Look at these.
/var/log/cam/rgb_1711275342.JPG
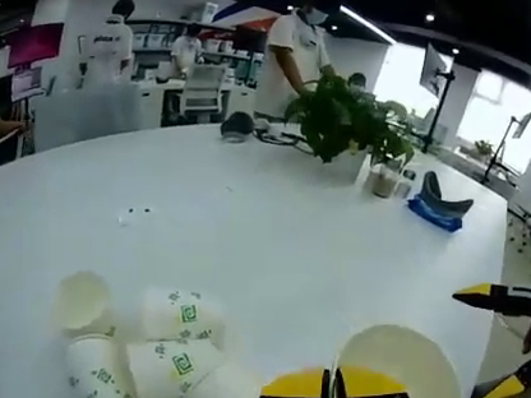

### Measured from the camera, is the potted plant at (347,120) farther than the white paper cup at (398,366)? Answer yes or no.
yes

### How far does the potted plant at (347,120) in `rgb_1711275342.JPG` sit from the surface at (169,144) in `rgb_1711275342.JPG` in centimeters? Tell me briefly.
Straight line: 56.4 centimetres.

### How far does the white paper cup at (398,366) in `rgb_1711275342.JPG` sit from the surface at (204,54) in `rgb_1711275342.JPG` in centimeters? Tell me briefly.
My estimate is 558.5 centimetres.

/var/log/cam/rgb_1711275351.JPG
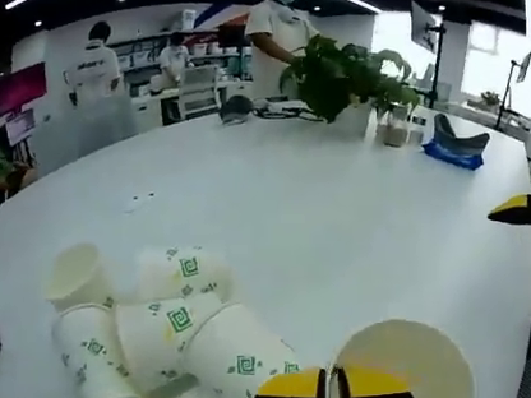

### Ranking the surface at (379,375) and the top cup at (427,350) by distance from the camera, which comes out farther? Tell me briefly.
Farther: the top cup at (427,350)

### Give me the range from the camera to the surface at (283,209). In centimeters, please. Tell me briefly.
Looks like 41.0 centimetres.

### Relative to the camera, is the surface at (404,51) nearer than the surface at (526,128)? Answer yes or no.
no

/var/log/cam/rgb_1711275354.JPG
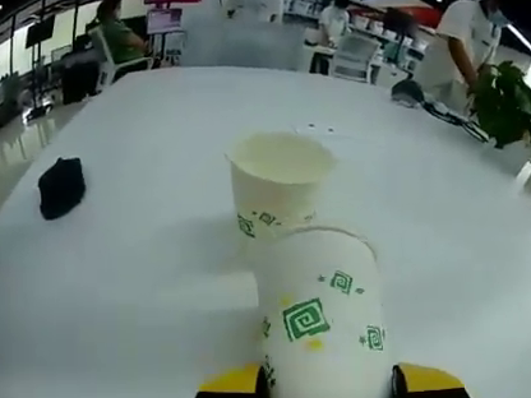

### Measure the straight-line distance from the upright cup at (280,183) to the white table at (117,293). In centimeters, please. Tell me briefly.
About 14.8 centimetres, straight-line.

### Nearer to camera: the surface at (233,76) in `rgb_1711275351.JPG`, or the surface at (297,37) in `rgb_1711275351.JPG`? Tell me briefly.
The surface at (297,37) in `rgb_1711275351.JPG` is the nearer one.

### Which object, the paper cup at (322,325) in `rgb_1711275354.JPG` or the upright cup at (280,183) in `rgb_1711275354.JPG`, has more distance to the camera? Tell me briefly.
It's the upright cup.

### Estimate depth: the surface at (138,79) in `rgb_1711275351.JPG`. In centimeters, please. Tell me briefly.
It's 413.2 centimetres away.

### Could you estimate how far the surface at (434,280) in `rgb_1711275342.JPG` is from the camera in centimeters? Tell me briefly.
42.4 centimetres from the camera.

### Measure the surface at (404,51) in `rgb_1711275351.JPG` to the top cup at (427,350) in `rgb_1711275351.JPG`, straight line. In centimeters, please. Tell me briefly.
I get 600.0 centimetres.

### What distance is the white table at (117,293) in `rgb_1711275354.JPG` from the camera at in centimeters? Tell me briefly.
Around 17.7 centimetres.

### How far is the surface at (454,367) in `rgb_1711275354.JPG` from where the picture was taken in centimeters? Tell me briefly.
Roughly 13.4 centimetres from the viewpoint.

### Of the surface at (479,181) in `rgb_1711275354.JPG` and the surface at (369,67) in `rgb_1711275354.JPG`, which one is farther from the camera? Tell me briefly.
Probably the surface at (369,67) in `rgb_1711275354.JPG`.

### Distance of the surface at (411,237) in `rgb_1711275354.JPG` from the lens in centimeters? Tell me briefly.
About 25.0 centimetres from the camera.

